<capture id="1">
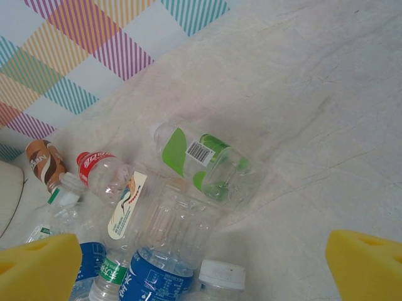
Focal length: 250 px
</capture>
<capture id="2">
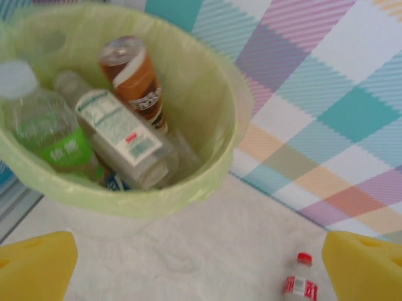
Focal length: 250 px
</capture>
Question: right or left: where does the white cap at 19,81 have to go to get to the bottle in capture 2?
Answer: Right

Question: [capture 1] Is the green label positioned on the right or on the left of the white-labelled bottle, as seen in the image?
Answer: Left

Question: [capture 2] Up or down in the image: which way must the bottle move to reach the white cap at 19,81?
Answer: Up

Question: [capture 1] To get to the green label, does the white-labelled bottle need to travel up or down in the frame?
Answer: Down

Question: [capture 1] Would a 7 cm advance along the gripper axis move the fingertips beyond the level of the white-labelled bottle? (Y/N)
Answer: N

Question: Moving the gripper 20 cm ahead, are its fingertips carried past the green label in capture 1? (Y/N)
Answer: Y

